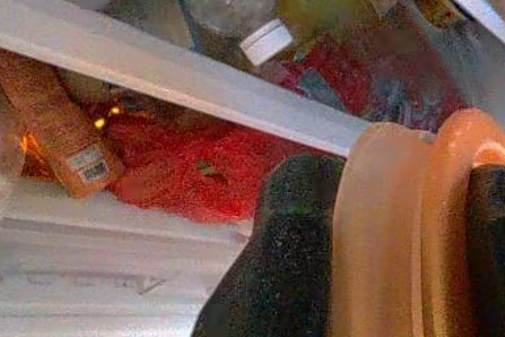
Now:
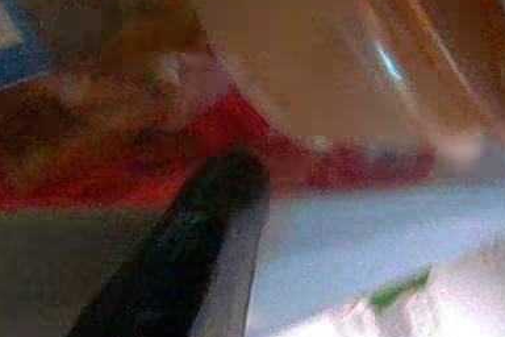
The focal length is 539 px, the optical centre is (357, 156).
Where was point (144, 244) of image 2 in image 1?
on the gripper
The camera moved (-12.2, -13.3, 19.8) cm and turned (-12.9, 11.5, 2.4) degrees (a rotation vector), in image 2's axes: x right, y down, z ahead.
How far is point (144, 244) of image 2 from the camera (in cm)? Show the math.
Same point in image 1: it moves with the camera, so can't triangulate
Depth ≈ 7.1 cm
